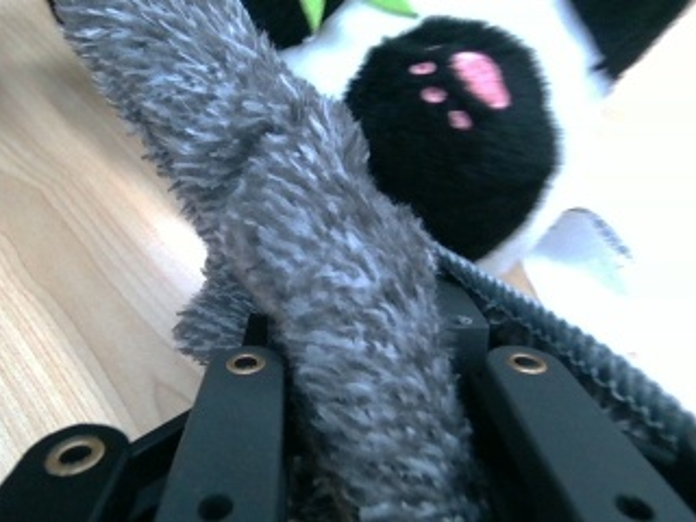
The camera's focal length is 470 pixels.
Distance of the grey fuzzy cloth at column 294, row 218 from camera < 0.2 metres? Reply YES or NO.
YES.
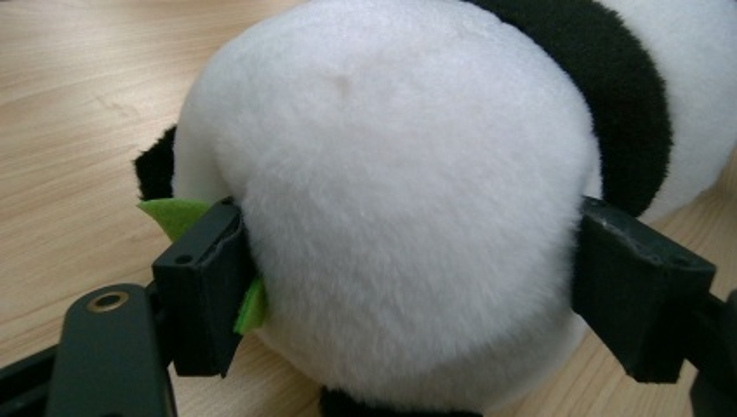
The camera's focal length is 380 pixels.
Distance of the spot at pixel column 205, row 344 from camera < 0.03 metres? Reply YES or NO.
NO.
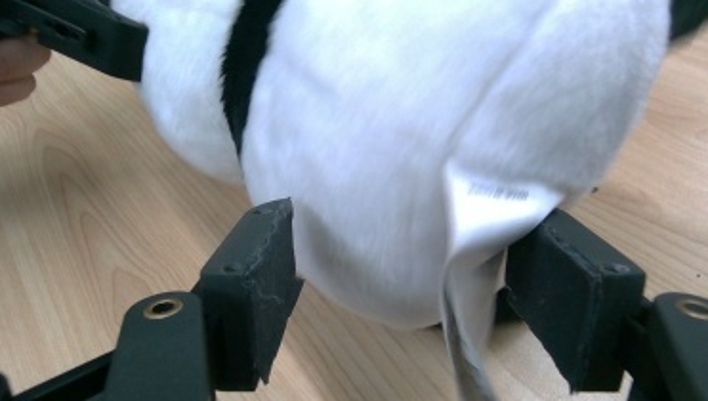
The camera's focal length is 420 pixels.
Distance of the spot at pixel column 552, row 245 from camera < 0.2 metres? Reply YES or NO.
YES.
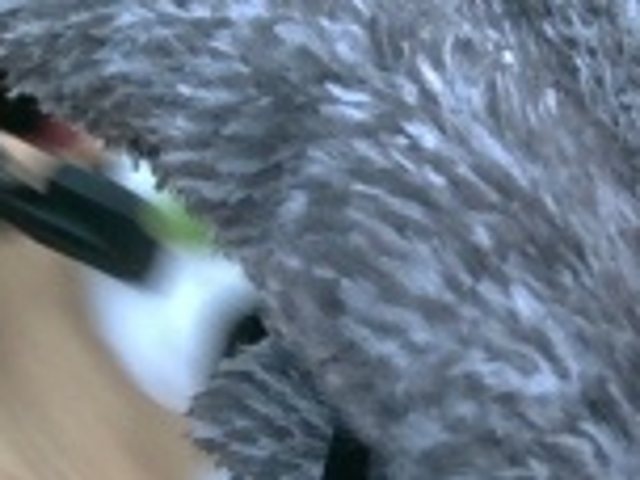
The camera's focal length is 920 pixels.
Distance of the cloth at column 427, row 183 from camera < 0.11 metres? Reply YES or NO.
YES.
